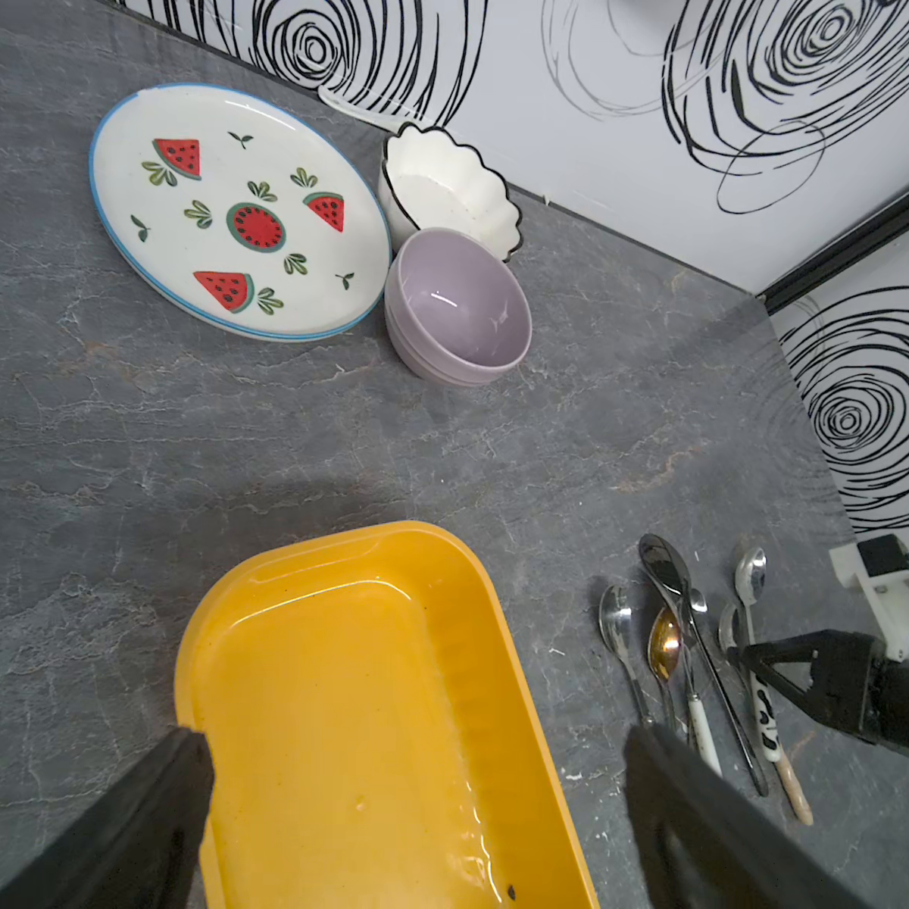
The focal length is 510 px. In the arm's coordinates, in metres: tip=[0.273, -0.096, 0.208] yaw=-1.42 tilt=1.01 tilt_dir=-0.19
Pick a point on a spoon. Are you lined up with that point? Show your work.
Spoon: at (614, 613)
Where the gripper would land if lowered vertically: (227, 735)
Error right in the image ~ 0.278 m
Error up in the image ~ 0.077 m
Image right, in the arm's axes = (cos(yaw), sin(yaw)) = (cos(-1.42), sin(-1.42)) = (0.150, -0.989)
Image up, in the arm's axes = (-sin(yaw), cos(yaw)) = (0.989, 0.150)
Move = error right * image right + error up * image up = 0.278 * (0.150, -0.989) + 0.077 * (0.989, 0.150) = (0.118, -0.263) m
Target = tip + move = (0.273, -0.096) + (0.118, -0.263) = (0.391, -0.359) m
Distance to move = sqrt(0.118**2 + (-0.263)**2) = 0.288 m
Lined up (within 0.02 m)? 0.288 >= 0.02, so no
